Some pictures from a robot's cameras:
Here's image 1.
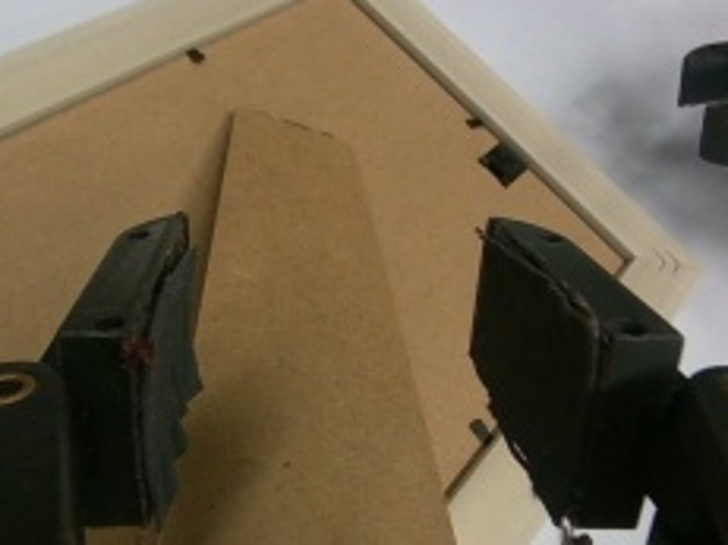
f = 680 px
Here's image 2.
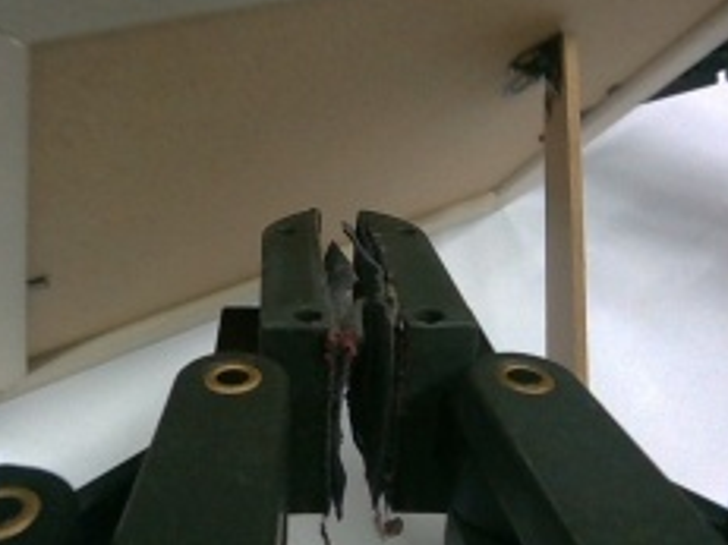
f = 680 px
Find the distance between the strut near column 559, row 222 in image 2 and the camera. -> 17.2 cm
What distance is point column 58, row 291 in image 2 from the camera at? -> 15.5 cm
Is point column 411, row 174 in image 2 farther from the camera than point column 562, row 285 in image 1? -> Yep
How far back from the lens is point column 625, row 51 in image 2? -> 21.0 cm
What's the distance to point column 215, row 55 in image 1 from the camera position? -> 22.5 cm
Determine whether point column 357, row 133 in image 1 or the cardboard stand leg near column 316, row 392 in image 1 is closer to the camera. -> The cardboard stand leg near column 316, row 392 in image 1
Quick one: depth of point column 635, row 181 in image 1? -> 31.2 cm
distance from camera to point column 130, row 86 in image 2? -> 9.6 cm
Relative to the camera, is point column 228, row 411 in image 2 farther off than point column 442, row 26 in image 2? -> Nope
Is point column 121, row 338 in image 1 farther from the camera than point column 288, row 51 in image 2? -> Nope
